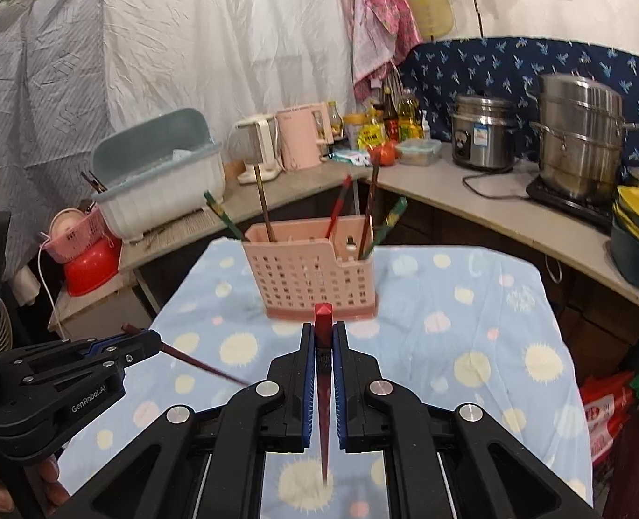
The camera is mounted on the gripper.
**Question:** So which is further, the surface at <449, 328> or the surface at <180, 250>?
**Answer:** The surface at <180, 250>.

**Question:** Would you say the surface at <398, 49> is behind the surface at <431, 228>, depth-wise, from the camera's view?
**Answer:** Yep.

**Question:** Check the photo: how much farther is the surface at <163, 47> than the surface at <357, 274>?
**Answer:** Approx. 28.5 cm.

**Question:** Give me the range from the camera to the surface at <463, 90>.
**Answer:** Approx. 100.9 cm.

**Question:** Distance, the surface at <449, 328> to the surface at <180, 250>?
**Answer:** Approx. 67.5 cm.

